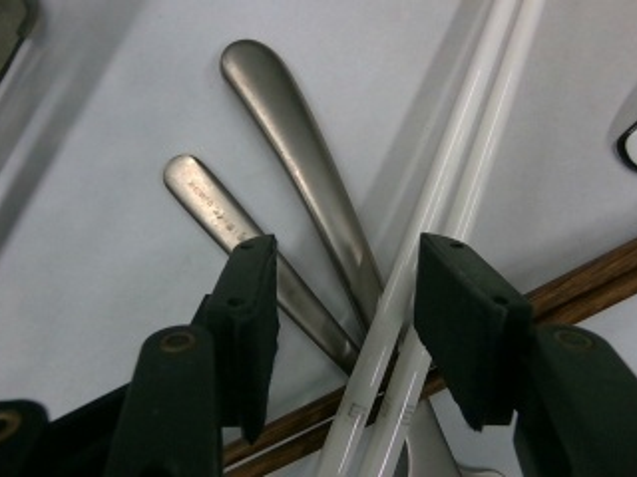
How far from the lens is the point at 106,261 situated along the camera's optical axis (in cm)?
12.9

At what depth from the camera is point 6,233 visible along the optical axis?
127 mm

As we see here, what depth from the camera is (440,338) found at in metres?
0.087

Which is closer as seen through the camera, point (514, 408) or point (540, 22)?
point (514, 408)

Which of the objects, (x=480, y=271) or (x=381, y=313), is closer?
(x=480, y=271)

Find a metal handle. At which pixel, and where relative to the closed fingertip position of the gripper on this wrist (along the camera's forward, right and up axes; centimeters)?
(299, 150), offset (1.3, -1.3, 3.3)

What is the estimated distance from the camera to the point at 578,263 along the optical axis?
137 mm

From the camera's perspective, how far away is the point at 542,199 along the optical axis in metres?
0.136

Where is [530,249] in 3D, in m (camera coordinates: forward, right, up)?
(0.136, 0.067, -0.003)

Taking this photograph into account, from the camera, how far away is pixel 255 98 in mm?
124

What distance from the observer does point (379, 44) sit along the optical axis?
132 mm

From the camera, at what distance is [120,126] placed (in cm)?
12.8

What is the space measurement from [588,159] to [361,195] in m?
0.073

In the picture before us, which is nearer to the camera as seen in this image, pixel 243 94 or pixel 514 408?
pixel 514 408

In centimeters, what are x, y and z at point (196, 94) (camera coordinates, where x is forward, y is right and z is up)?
(12.9, -3.7, 4.3)

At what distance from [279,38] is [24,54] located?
7.6cm
